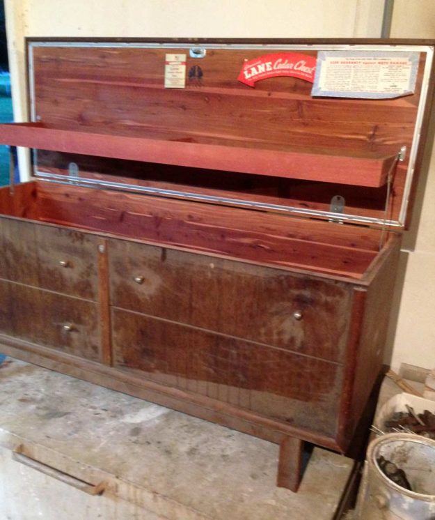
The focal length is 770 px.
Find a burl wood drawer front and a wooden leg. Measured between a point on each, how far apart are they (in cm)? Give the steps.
Burl wood drawer front: pixel (232, 297), depth ≈ 170.0 cm
Wooden leg: pixel (289, 463), depth ≈ 177.5 cm
Offset in the image plane ≈ 41.2 cm
Depth offset = 177.5 - 170.0 = 7.5 cm
Distance = √(offset in the image plane² + depth offset²) = √(41.2² + 7.5²) = 41.9 cm
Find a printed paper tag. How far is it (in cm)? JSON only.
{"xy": [365, 74], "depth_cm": 190.4}
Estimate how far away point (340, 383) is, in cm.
165.0
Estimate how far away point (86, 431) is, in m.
1.966
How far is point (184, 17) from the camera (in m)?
2.231
